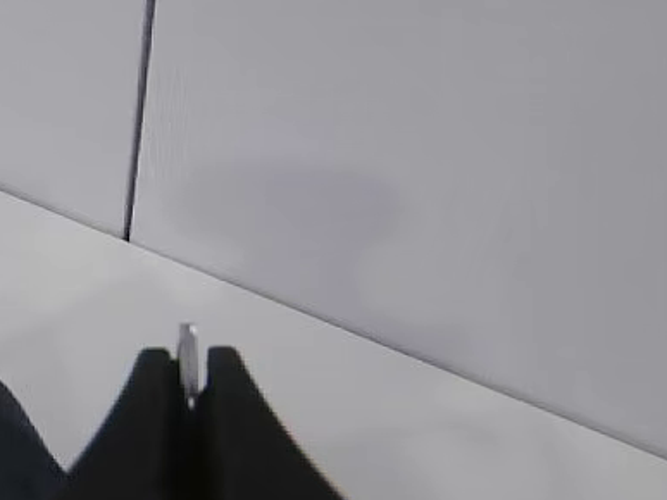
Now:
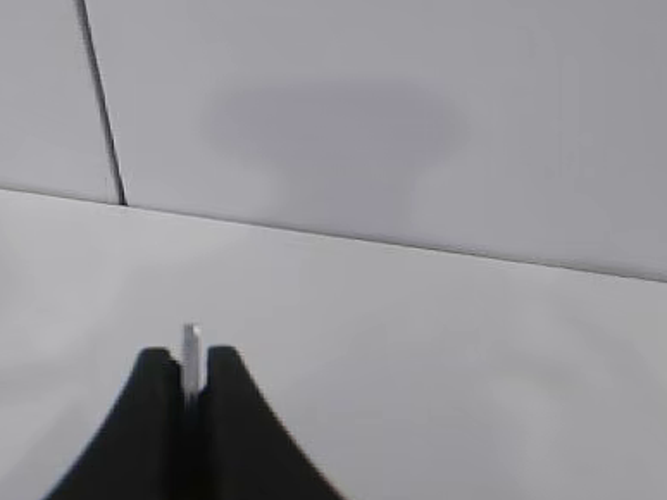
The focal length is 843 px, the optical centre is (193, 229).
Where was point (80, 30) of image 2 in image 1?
[138, 79]
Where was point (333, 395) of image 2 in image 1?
hidden
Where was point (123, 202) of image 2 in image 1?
[126, 236]
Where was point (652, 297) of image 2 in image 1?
[579, 439]
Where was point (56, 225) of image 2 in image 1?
[60, 244]
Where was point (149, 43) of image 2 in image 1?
[196, 107]
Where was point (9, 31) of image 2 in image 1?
[73, 64]
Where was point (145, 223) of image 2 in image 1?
[143, 262]
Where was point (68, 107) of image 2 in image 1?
[104, 142]
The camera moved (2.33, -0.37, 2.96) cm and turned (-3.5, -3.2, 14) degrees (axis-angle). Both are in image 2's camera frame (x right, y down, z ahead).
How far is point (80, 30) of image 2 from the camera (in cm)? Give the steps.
In image 1: (138, 79)
Lens distortion: small
Without the rotation = (138, 79) rotated by (3.5, 3.2, -14) degrees = (143, 39)
Shift in x = 143 - 80 = 63 px
Pixels from centre = 143 - 193 = -50 px
Depth = (focal length * move right - pixels from centre * move ahead) / shift = (843 * 2.33 - (-50) * 2.96) / 63 = (1964.19 - (-148)) / 63 = 2112.19 / 63 = 33.5 cm
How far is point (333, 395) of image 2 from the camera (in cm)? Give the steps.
In image 1: hidden, so can't triangulate
Depth ~ 33.8 cm
